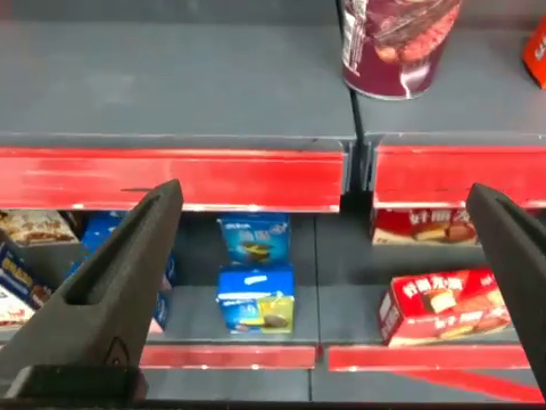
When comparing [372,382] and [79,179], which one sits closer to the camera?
[79,179]

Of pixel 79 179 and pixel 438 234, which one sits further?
pixel 438 234

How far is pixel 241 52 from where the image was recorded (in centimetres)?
29.0

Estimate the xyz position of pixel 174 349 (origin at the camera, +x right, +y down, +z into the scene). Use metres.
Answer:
(-0.148, 0.218, 0.572)

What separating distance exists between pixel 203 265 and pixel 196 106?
1.411ft

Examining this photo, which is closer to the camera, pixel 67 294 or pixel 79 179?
pixel 67 294

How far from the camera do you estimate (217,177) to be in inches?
9.52

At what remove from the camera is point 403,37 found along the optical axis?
0.21 metres

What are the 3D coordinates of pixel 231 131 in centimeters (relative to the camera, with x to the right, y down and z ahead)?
(-2.6, -4.6, 23.7)

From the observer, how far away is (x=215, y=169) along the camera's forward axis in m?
0.24

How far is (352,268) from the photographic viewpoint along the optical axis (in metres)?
0.62

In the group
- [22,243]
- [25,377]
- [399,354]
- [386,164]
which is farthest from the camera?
[22,243]

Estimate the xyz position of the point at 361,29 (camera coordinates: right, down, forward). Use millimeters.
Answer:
(54, -108, 223)

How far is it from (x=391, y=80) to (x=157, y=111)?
0.15m

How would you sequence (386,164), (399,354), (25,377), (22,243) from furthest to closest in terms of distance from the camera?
(22,243) > (399,354) > (386,164) > (25,377)

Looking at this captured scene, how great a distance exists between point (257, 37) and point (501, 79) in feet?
0.62

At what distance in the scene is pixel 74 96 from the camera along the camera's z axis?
266mm

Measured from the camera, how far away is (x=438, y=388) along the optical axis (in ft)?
2.33

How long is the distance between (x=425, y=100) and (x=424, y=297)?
321 mm

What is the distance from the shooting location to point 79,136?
0.790 ft

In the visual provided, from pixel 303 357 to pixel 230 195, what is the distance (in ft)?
1.33

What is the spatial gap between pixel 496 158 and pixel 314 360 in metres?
0.44

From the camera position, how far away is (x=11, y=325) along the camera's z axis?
591 millimetres
